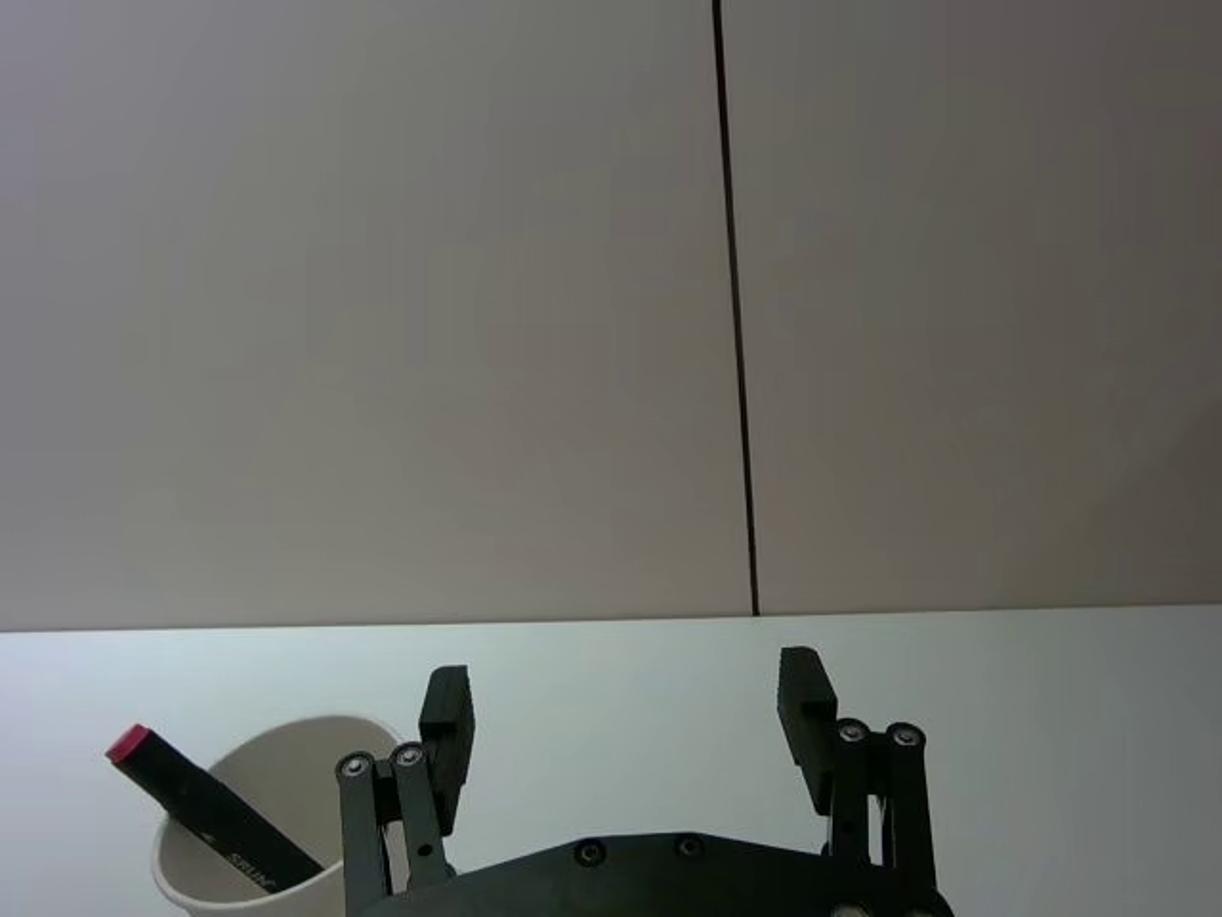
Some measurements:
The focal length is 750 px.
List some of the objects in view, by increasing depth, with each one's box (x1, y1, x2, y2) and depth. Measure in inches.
1. black marker: [107, 724, 323, 894], 10.3 in
2. white cup: [153, 714, 397, 917], 12.0 in

